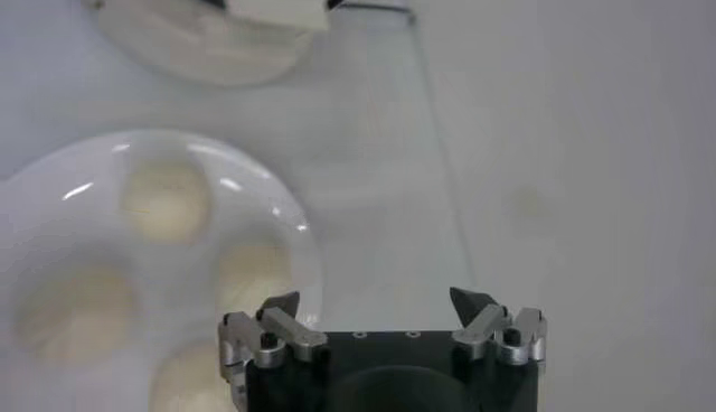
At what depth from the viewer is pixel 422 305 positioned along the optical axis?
531 mm

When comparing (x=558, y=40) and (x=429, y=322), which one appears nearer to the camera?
(x=558, y=40)

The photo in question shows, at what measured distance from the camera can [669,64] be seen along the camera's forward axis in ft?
1.180

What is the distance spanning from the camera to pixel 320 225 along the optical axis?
18.63 inches

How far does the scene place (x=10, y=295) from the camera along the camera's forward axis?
302 millimetres

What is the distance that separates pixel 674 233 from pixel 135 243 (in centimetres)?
54.1

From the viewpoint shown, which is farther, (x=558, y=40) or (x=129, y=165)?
(x=558, y=40)

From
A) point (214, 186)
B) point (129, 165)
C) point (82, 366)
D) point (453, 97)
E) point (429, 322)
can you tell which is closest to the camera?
point (82, 366)

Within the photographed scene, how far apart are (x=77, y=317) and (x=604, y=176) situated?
21.92 inches

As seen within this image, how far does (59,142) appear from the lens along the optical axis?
1.148 ft

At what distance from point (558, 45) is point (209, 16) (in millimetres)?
396

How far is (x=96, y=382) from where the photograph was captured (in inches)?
12.79

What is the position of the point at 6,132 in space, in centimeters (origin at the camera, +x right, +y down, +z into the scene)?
(-32.1, -7.3, 33.1)

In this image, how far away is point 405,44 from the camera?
2.040 ft

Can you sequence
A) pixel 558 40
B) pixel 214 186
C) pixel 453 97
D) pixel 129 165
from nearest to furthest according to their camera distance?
pixel 129 165 → pixel 214 186 → pixel 558 40 → pixel 453 97

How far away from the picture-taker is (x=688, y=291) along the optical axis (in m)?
0.367

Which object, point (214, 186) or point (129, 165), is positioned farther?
point (214, 186)

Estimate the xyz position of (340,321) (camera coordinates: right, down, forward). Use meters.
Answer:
(-0.025, 0.135, 0.459)

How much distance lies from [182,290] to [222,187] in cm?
11.5

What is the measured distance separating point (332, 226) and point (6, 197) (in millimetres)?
315

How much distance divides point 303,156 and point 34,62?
282mm

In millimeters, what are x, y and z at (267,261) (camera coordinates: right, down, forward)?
(-106, 55, 420)

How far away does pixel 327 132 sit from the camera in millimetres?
507
